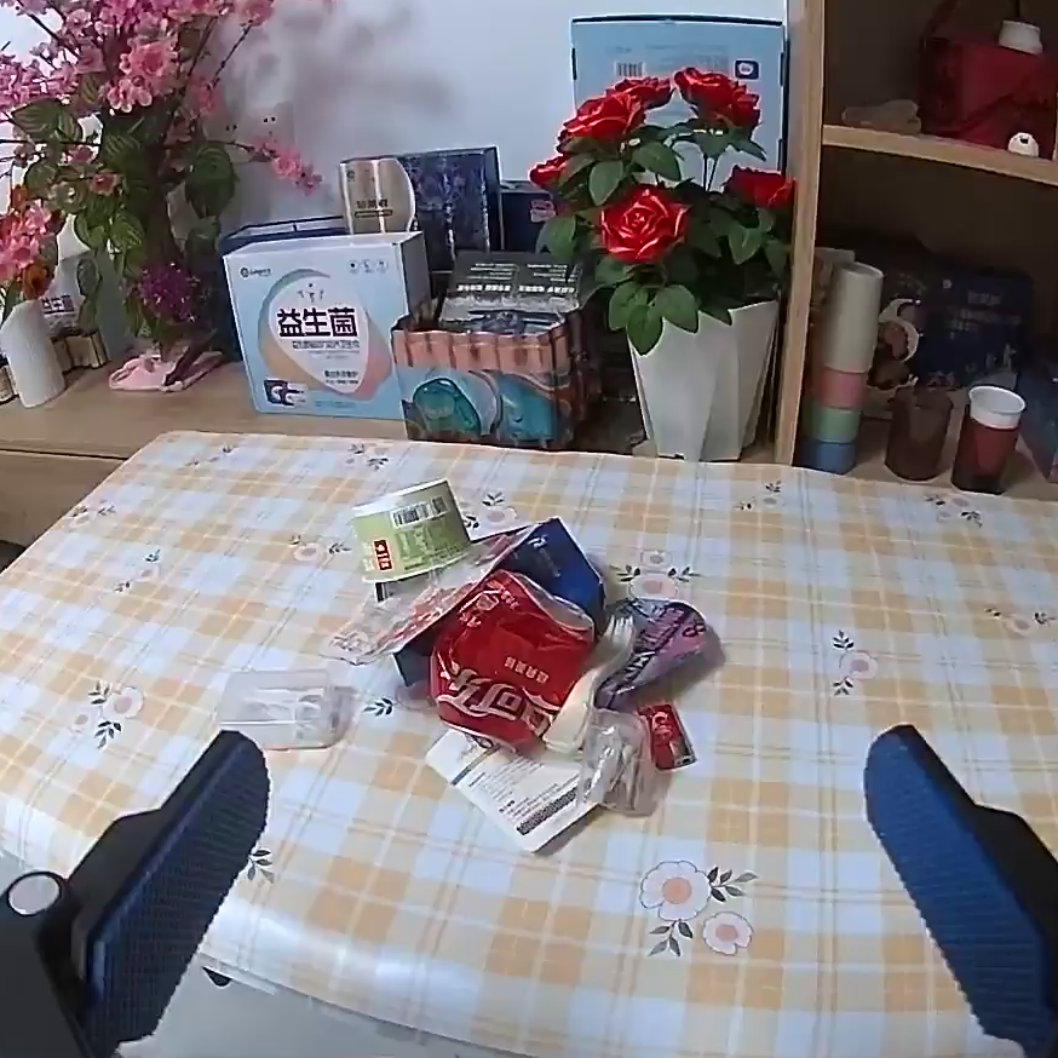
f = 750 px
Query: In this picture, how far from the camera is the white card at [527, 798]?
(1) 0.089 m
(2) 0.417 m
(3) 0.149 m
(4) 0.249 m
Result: (2)
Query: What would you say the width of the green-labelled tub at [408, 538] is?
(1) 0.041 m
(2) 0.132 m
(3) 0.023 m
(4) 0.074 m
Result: (4)
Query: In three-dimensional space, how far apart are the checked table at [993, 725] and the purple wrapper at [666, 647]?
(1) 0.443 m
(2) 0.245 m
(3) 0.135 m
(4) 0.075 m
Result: (2)
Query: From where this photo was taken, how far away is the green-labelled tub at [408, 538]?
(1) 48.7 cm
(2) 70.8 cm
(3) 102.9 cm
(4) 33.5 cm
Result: (1)
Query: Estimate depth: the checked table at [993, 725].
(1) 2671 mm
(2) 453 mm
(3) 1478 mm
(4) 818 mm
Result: (2)
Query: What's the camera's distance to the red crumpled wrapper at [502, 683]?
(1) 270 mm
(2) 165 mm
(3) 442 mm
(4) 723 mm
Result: (3)
